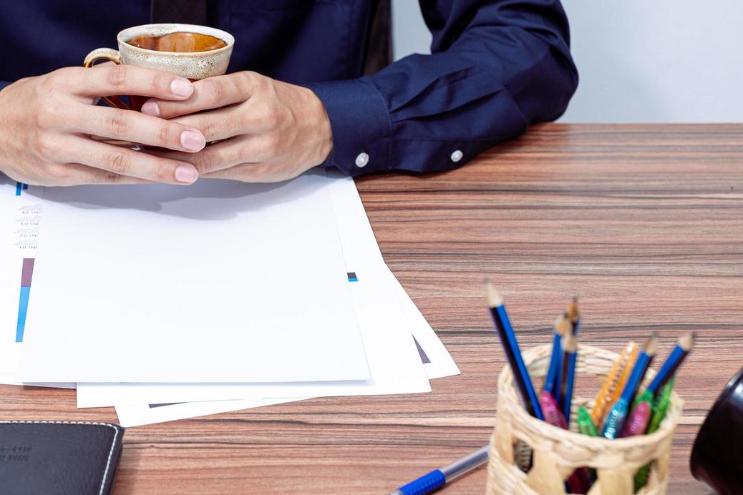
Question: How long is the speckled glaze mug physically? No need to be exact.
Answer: It comes to about 11 cm.

